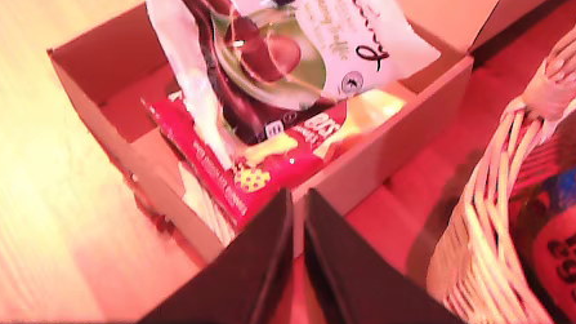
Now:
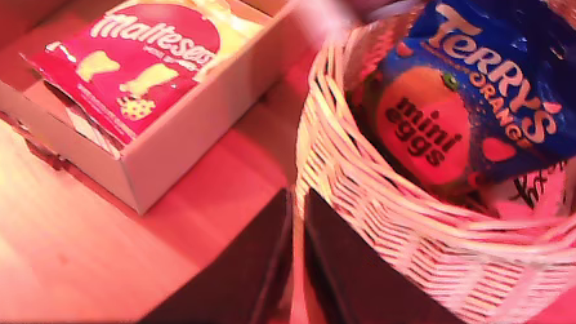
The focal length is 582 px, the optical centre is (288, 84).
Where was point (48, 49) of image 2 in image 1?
[169, 98]
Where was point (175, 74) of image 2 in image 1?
[295, 144]
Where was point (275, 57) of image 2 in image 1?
[408, 140]
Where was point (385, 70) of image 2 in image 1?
[556, 195]
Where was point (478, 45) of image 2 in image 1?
out of view
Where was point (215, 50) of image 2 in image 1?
[341, 121]
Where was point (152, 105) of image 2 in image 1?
[267, 177]
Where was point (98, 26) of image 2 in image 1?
hidden
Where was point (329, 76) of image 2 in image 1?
[489, 200]
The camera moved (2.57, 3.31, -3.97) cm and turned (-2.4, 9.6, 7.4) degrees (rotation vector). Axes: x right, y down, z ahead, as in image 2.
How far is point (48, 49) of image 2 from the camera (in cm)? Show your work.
Same point in image 1: (169, 98)
Lens distortion: small
With the camera's turn undone = (169, 98) rotated by (2.4, -9.6, -7.4) degrees = (65, 96)
Parallax in y = 96 - 49 = 47 px
Pixels from centre = 96 - 84 = 12 px
Depth = (focal length * move down - pixels from centre * move ahead) / parallax = (582 * 3.31 - 12 * (-3.97)) / 47 = (1926.42 - (-47.64)) / 47 = 1974.06 / 47 = 42.0 cm
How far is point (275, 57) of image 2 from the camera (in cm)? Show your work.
Same point in image 1: (408, 140)
Lens distortion: small
With the camera's turn undone = (408, 140) rotated by (2.4, -9.6, -7.4) degrees = (313, 105)
Parallax in y = 105 - 57 = 48 px
Pixels from centre = 105 - 84 = 21 px
Depth = (focal length * move down - pixels from centre * move ahead) / parallax = (582 * 3.31 - 21 * (-3.97)) / 48 = (1926.42 - (-83.37)) / 48 = 2009.79 / 48 = 41.9 cm
